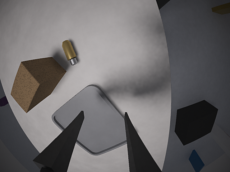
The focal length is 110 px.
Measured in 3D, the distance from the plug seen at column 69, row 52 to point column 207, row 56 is 1727 millimeters.
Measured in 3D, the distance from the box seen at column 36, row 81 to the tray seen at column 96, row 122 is 173 millimeters.
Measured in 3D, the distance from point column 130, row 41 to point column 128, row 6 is 76 millimeters.
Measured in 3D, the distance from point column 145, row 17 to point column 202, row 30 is 1523 millimeters.
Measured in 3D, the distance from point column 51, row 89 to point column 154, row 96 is 230 millimeters.
